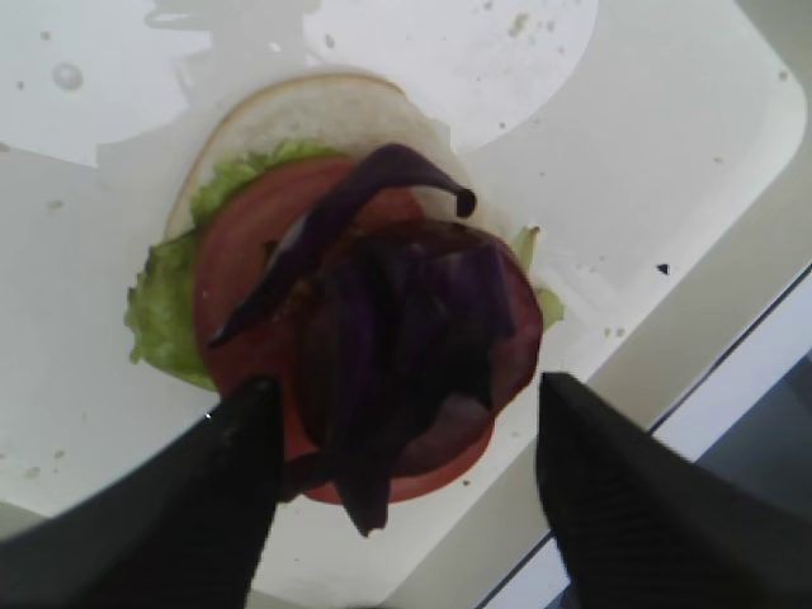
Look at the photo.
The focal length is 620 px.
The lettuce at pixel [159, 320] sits 146 mm from the camera.
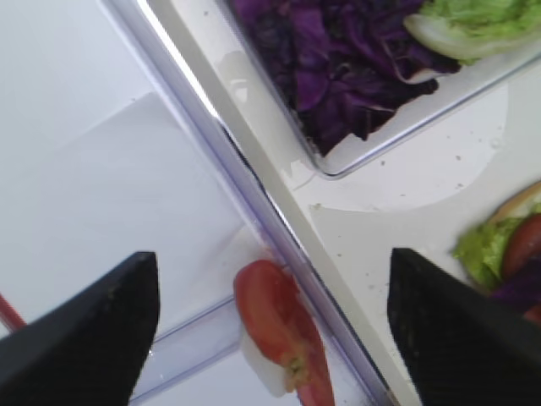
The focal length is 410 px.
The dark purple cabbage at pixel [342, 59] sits 203 mm from the camera.
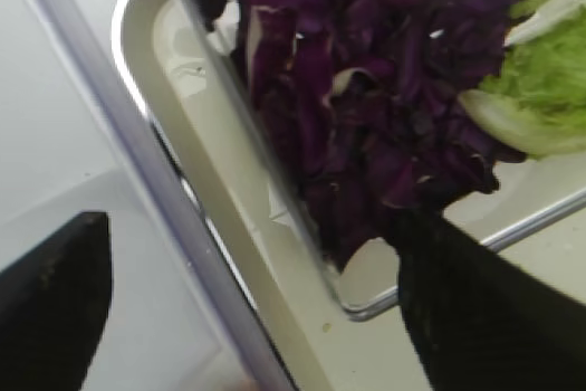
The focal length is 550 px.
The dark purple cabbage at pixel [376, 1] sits 196 mm from the camera.
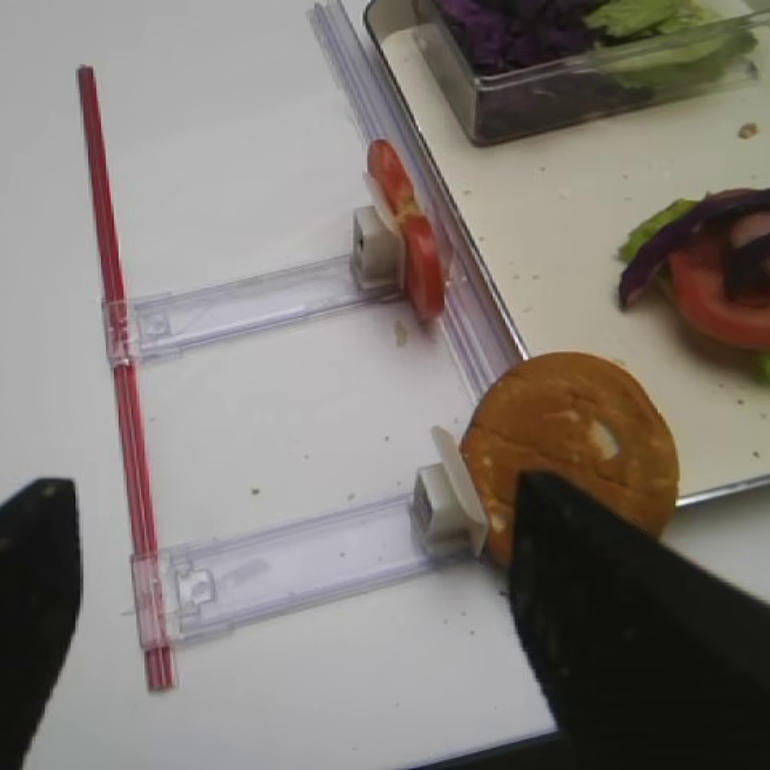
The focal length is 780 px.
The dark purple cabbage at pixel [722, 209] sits 362 mm from the camera.
